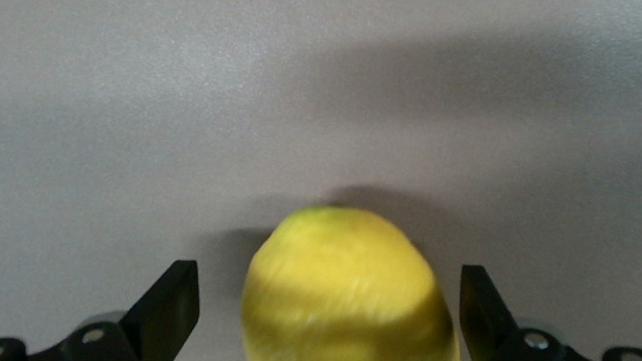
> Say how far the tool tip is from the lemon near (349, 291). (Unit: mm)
Close to 41 millimetres.
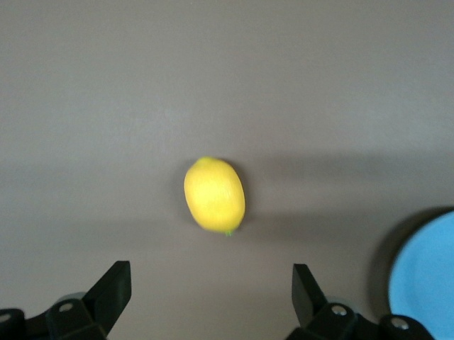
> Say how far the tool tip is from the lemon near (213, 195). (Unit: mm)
Close to 124 millimetres.
